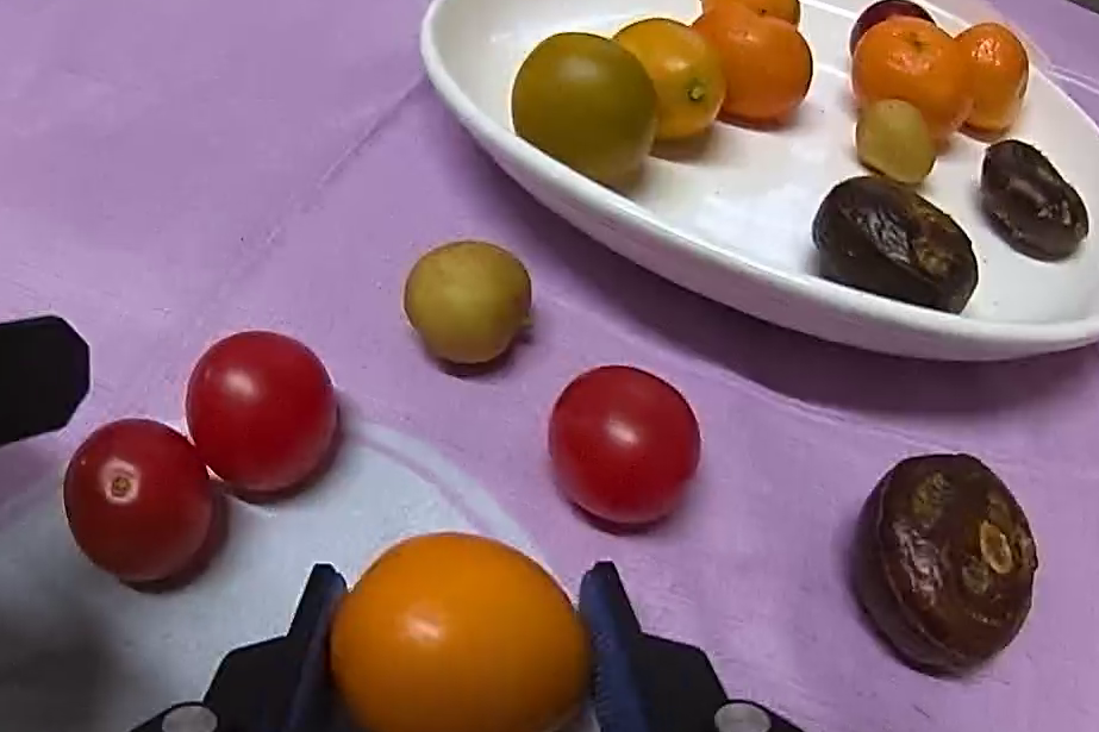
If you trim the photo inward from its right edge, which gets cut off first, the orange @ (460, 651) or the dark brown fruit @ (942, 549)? The dark brown fruit.
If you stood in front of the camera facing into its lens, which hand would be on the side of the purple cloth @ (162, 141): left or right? Right.
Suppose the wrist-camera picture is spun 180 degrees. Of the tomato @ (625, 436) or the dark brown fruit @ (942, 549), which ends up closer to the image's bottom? The tomato.
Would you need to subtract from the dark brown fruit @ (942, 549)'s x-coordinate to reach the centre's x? Yes.
